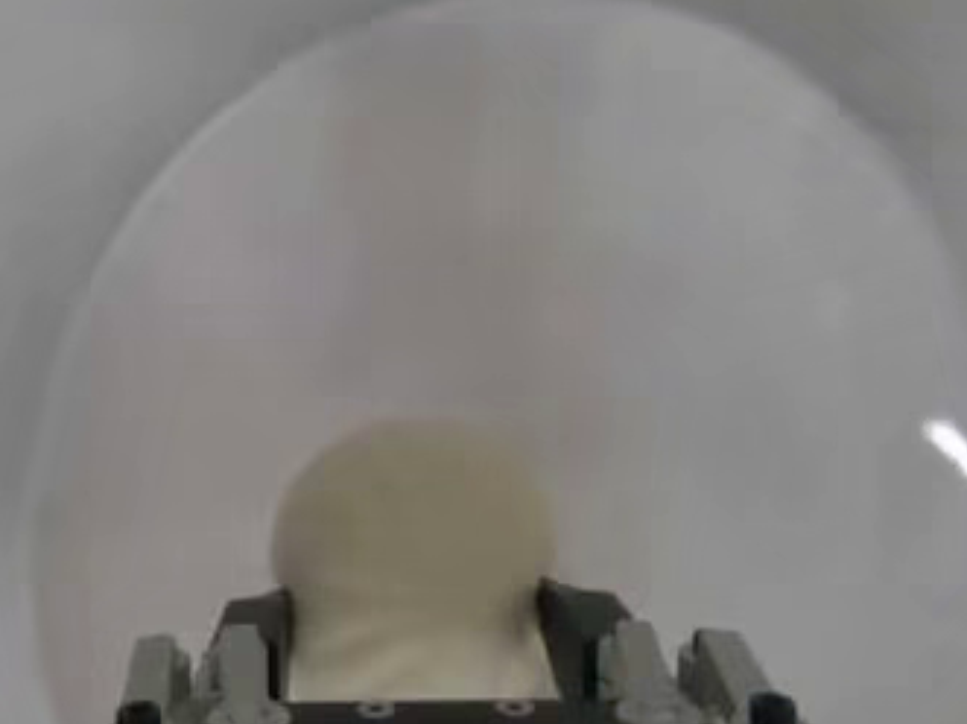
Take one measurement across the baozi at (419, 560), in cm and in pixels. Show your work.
Real span ≈ 7.0 cm
Opposite edges: (273, 560), (553, 560)
Span in the image = 553 - 273 = 280 px
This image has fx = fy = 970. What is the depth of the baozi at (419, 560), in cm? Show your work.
Distance from the camera = focal length * real span / span in the image = 970 * 7.0 / 280 = 24.2 cm
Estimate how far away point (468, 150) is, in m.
0.286
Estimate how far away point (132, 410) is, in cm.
26.2
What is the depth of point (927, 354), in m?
0.324
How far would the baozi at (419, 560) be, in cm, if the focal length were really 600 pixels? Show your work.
Distance from the camera = focal length * real span / span in the image = 600 * 7.0 / 280 = 15.0 cm
